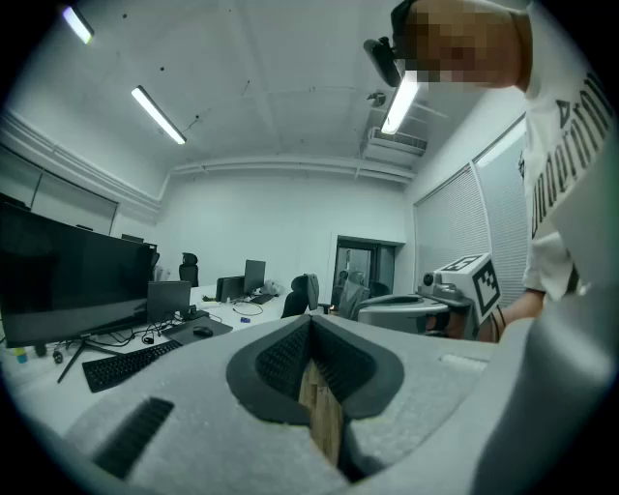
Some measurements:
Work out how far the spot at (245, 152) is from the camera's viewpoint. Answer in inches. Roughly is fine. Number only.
104

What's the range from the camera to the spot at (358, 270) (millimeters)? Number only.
2662

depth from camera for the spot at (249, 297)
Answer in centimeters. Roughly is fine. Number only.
166

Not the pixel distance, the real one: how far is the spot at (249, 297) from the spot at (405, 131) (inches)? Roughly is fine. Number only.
140

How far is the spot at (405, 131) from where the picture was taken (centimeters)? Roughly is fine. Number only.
186

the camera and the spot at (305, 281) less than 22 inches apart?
No.

